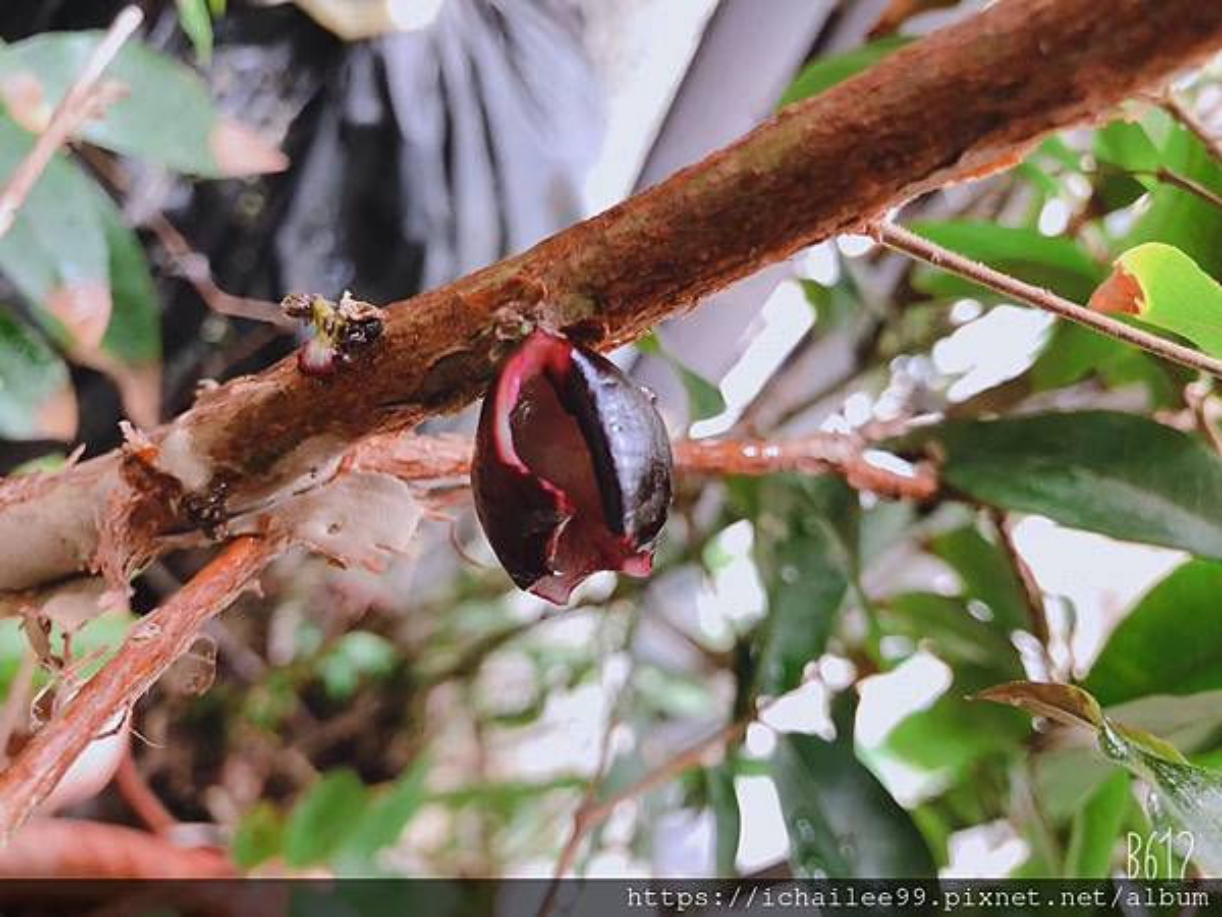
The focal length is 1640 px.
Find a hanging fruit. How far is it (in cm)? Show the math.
Location: (569, 467)
Edges: (552, 333), (567, 600)
Size in pixels = √((567 - 552)² + (600 - 333)²) = 267 px
Real size ≈ 2.5 cm
Depth = focal length · real size / size in pixels = 1640 · 2.5 / 267 = 15.4 cm
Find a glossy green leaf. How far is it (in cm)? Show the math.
Location: (801, 571)
Edges: (787, 689), (811, 477)
Size in pixels = √((811 - 787)² + (689 - 477)²) = 213 px
Real size ≈ 3.3 cm
Depth = focal length · real size / size in pixels = 1640 · 3.3 / 213 = 25.4 cm
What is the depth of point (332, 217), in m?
0.271
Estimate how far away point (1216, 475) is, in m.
0.214
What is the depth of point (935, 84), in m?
0.140
